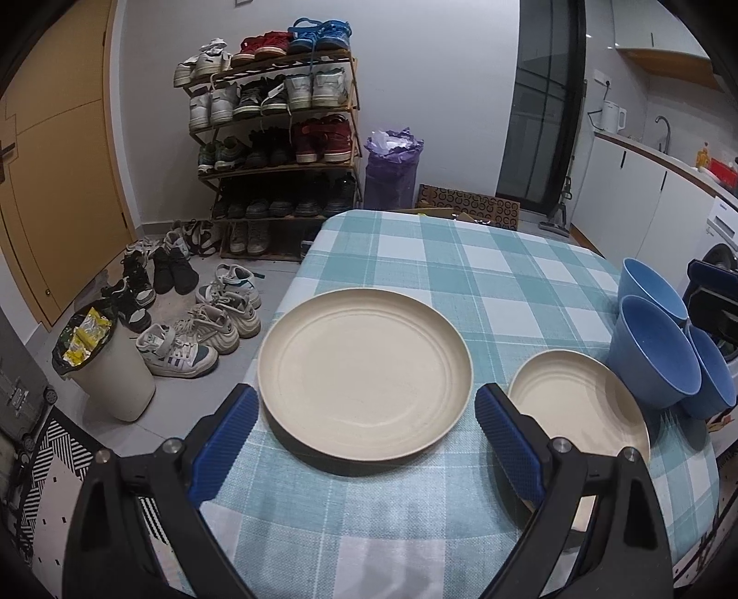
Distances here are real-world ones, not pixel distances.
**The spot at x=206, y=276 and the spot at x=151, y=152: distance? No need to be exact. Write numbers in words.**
Nine hundred forty-two millimetres

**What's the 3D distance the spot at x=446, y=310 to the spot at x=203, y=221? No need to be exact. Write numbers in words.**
One thousand three hundred twenty-nine millimetres

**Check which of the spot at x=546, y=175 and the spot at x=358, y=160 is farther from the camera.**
The spot at x=546, y=175

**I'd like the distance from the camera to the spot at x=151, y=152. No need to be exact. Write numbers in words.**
One thousand one hundred one millimetres

